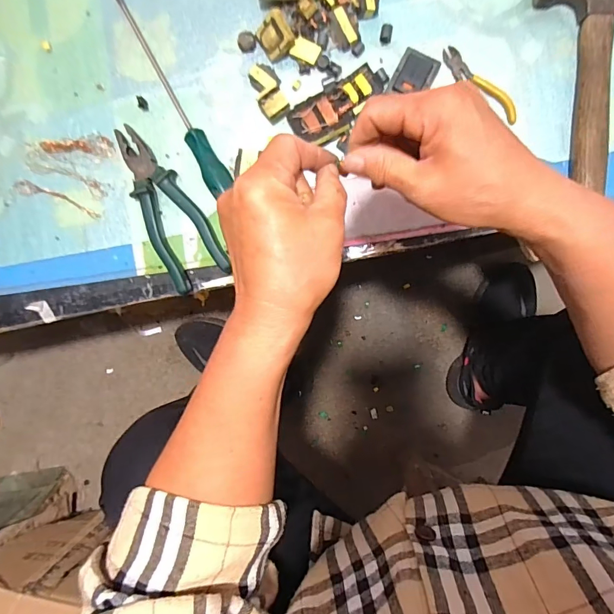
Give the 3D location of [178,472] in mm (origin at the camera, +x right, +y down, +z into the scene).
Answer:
(-78, 100, 251)

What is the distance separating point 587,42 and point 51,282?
2.142ft

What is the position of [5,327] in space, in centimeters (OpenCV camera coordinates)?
(-38.4, 2.5, 52.8)

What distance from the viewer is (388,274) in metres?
0.740

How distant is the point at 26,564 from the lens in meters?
0.573

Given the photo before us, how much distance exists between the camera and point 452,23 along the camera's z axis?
0.432m

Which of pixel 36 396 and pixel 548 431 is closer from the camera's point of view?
pixel 548 431

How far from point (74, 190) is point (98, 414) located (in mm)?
501

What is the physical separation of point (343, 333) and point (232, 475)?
1.727 ft

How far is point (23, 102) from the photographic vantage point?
50.0cm

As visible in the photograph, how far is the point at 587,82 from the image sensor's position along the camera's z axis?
1.325 feet

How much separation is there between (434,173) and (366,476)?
66.1 centimetres

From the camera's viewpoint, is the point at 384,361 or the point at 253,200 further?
the point at 384,361

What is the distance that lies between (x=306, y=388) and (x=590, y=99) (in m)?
0.574

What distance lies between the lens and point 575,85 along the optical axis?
0.419 meters

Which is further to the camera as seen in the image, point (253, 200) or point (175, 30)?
point (175, 30)

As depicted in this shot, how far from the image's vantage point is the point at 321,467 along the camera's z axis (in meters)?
0.773

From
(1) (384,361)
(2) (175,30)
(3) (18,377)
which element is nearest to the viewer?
(2) (175,30)

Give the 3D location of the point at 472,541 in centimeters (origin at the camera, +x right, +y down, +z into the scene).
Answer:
(10.4, 14.8, 25.7)

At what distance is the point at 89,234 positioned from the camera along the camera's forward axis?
0.496 metres

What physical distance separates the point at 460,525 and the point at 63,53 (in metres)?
0.633

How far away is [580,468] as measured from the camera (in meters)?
0.346

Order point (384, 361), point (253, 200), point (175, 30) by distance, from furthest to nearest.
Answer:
point (384, 361), point (175, 30), point (253, 200)
